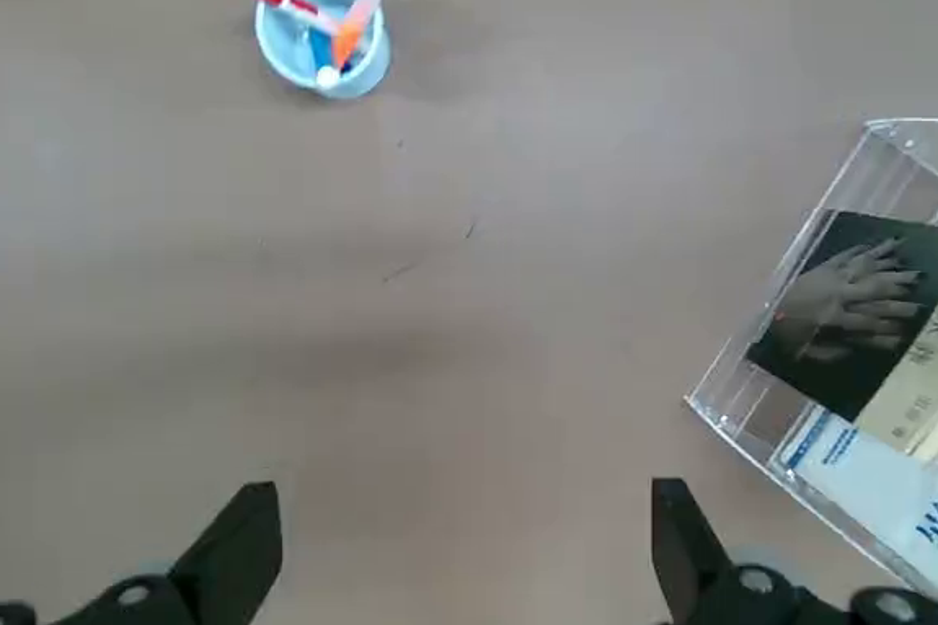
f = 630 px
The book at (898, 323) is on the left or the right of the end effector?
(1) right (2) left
1
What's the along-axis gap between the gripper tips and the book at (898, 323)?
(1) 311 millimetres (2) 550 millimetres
1
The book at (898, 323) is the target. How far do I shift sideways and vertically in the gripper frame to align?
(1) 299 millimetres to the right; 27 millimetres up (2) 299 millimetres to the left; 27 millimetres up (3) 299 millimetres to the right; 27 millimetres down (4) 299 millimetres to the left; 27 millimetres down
3
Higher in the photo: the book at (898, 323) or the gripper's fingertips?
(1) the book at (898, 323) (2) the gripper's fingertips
1
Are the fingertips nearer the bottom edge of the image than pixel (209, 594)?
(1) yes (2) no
2
